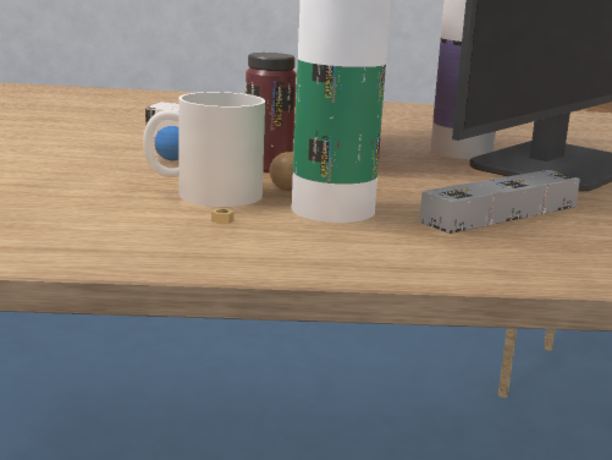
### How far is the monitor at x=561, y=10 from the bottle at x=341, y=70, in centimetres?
About 36.6 cm.

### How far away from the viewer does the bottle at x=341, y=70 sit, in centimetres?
About 81.8 cm.

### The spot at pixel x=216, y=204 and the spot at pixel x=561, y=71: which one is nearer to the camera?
The spot at pixel x=216, y=204.

